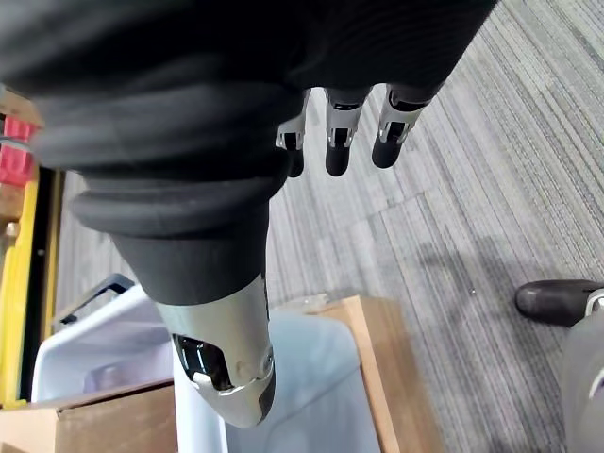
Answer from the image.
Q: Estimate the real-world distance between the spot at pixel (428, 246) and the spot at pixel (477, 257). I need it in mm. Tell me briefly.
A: approx 86 mm
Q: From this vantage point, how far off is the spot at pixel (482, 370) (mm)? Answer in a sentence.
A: The depth is 501 mm.
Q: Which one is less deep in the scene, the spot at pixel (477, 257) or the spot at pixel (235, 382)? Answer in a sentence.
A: The spot at pixel (235, 382) sits closer.
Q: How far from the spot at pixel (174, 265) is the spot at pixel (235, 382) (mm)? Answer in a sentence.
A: It comes to 42 mm.
